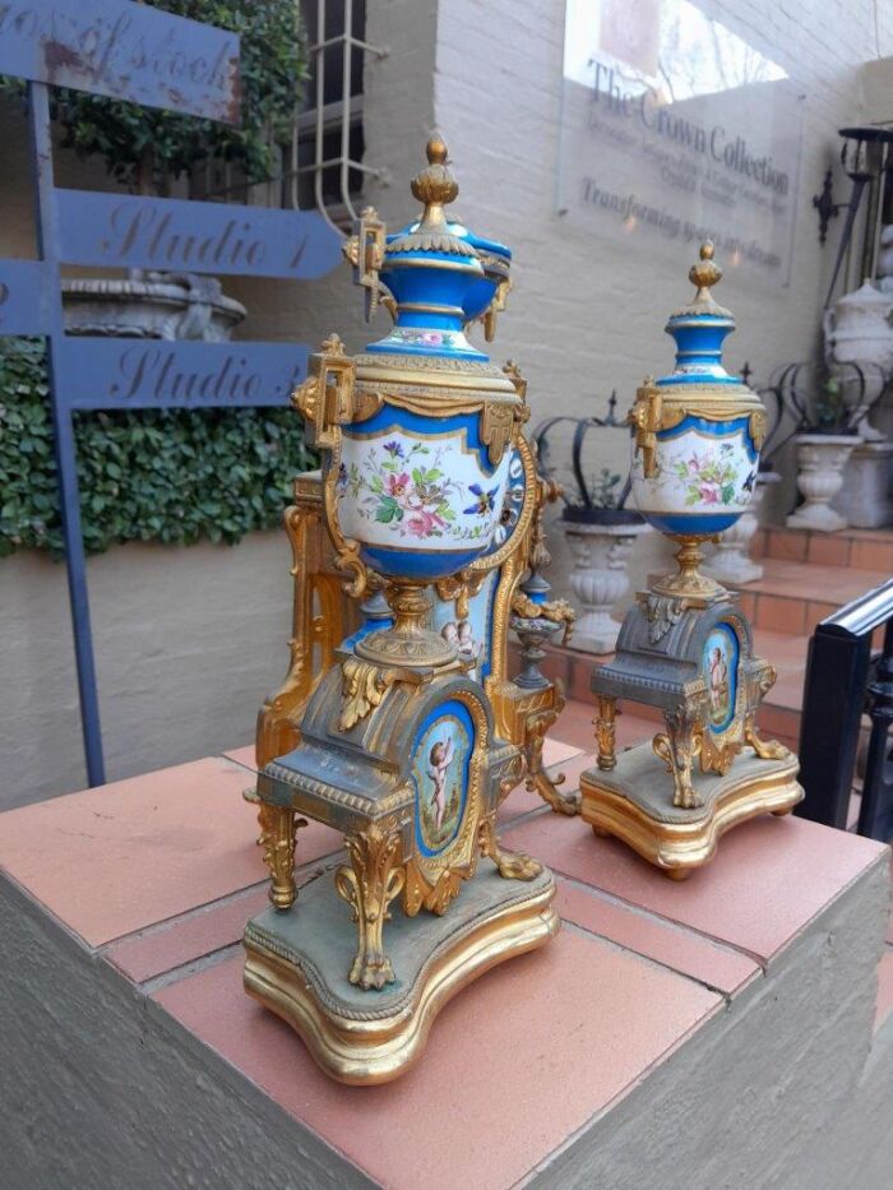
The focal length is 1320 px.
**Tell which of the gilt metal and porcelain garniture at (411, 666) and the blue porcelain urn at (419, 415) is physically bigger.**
The gilt metal and porcelain garniture.

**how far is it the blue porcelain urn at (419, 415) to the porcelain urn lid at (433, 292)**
60 mm.

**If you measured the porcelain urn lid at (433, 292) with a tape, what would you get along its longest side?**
101 mm.

